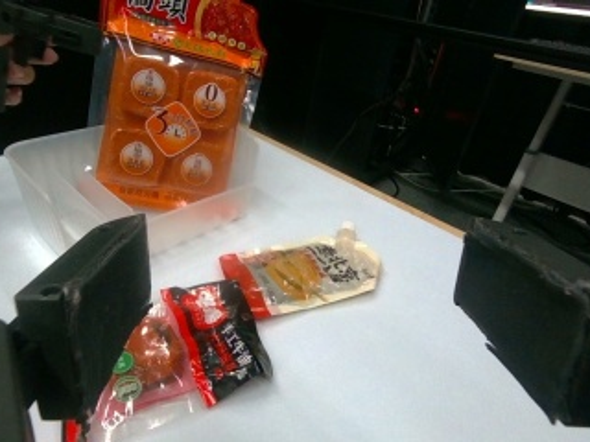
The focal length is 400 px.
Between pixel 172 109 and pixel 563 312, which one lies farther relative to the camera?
pixel 172 109

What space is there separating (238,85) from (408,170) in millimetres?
1870

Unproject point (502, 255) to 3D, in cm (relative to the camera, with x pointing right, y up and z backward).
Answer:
(4.2, -0.7, -8.4)

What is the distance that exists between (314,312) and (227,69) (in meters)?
0.29

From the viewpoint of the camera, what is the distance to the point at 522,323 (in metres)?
0.08

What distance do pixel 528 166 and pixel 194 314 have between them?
1.62 meters

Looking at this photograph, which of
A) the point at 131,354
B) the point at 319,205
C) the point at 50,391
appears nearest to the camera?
the point at 50,391

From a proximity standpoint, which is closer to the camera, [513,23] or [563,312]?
[563,312]

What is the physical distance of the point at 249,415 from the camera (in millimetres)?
279

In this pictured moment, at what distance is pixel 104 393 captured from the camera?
0.26 m

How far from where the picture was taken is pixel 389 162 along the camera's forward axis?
6.848 feet

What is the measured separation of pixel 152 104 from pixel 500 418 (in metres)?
0.43

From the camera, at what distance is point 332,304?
15.14 inches

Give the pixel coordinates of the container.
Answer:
(47,185)

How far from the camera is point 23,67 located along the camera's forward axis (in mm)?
366

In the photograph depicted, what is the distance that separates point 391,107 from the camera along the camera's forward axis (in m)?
1.93

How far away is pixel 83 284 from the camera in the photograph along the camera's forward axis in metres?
0.07

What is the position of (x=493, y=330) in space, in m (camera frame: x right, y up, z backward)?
(0.042, -0.023, -0.089)

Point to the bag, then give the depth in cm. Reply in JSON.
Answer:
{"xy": [172, 111], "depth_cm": 43.9}
